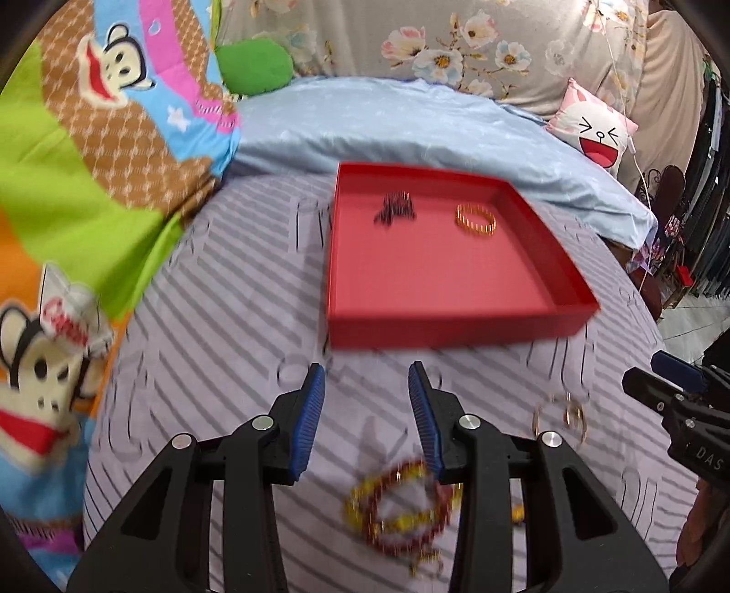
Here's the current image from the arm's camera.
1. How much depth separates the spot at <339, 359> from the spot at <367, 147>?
about 0.238 metres
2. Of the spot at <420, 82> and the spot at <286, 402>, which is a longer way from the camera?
the spot at <420, 82>
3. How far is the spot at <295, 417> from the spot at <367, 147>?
about 0.473 metres
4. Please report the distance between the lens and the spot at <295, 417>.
about 0.082 metres
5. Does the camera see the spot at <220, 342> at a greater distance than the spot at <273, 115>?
no
